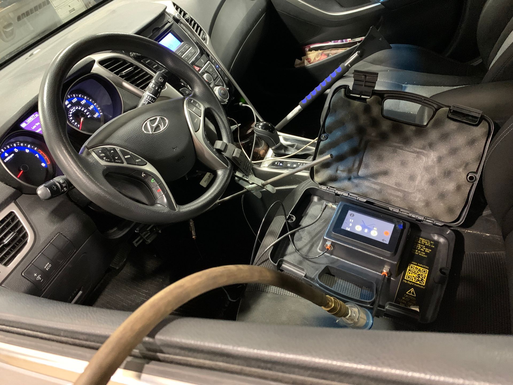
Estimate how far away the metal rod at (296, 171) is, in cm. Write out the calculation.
Endpoints: (261, 185), (332, 155)
Real size ≈ 23.0 cm
Size in pixels = sqrt((332 - 261)^2 + (185 - 155)^2) = 77 px
Focal length ≈ 300 px
Depth = focal length * real size / size in pixels = 300 * 23.0 / 77 = 89.6 cm
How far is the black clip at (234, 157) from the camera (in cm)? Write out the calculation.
Endpoints: (215, 141), (253, 173)
Real size ≈ 14.1 cm
Size in pixels = sqrt((253 - 215)^2 + (173 - 141)^2) = 50 px
Depth = focal length * real size / size in pixels = 300 * 14.1 / 50 = 84.6 cm
